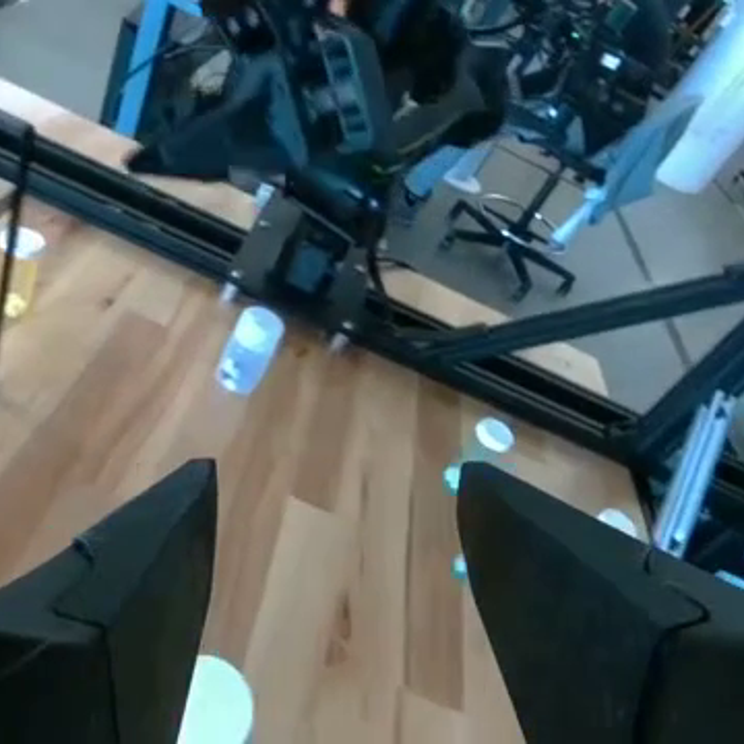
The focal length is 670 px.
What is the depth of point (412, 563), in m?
0.454
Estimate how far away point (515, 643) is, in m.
0.087
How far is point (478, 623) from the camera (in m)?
0.437
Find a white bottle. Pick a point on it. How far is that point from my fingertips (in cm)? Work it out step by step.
Where the fingertips would meet: at (351, 495), depth ~ 11.0 cm
White bottle: at (259, 329), depth ~ 48.1 cm
Forward = object depth - fingertip depth = 48.1 - 11.0 = 37.1 cm
Right of the fingertips ~ -3.2 cm
Down from the fingertips ~ -5.4 cm
Distance = sqrt(forward**2 + right**2 + down**2) = sqrt(37.1**2 + (-3.2)**2 + (-5.4)**2) = 37.6 cm
